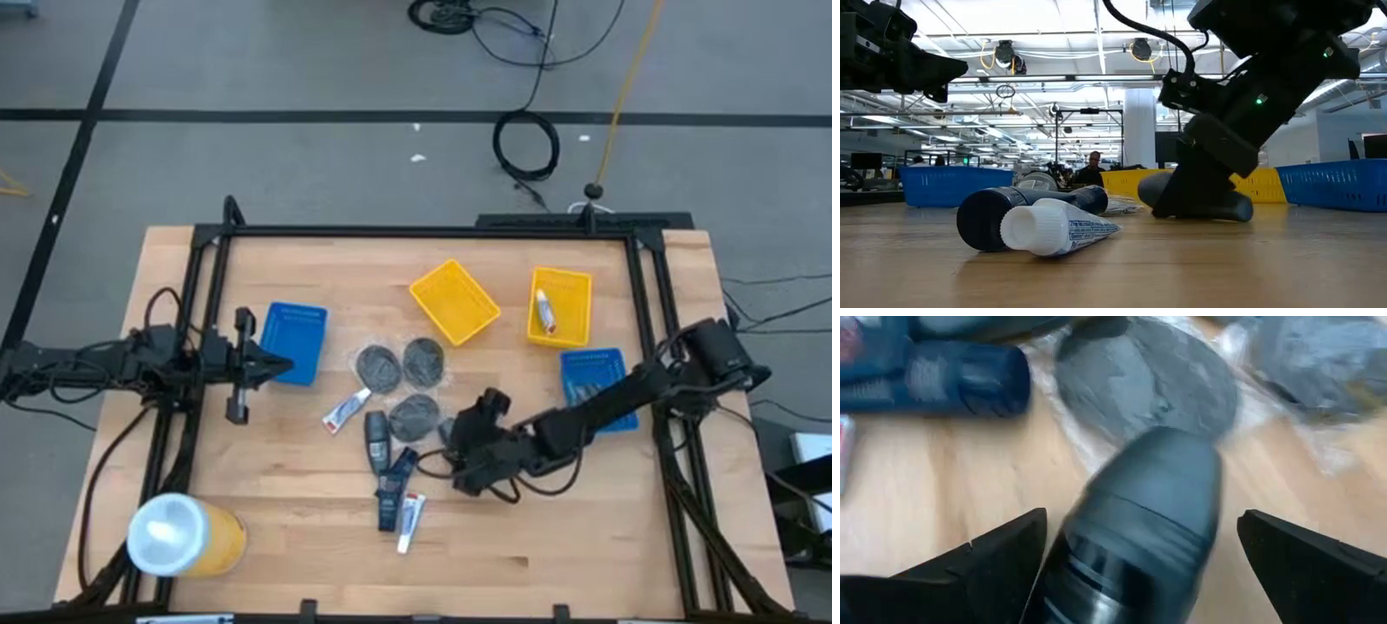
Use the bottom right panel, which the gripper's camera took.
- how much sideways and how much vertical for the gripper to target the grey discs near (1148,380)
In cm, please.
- About 0.5cm to the right and 5.0cm up.
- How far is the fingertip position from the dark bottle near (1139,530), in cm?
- That's about 2.7cm.
